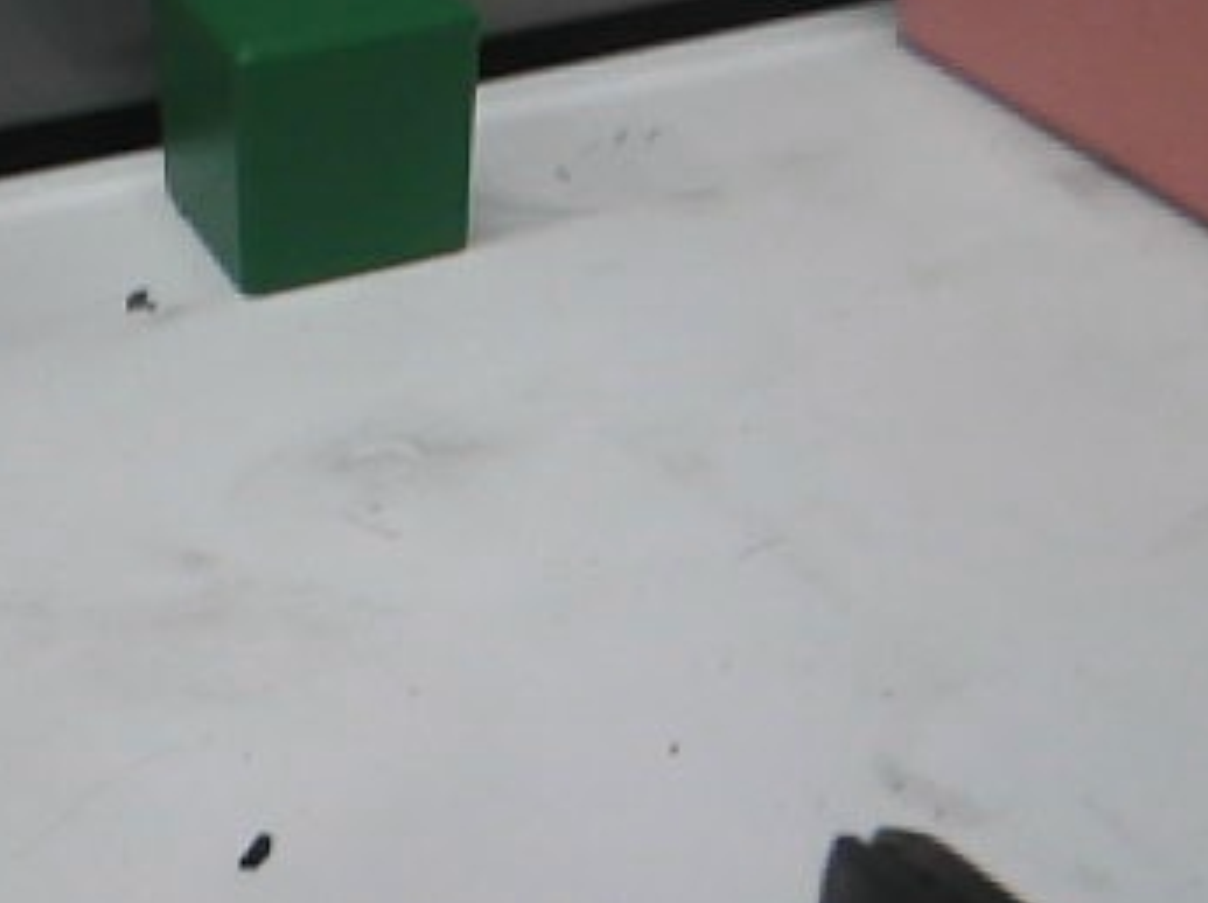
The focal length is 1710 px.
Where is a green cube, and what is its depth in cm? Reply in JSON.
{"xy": [320, 61], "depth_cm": 30.7}
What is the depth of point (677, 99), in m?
0.40
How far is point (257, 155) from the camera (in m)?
0.31
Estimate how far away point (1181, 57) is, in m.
0.34
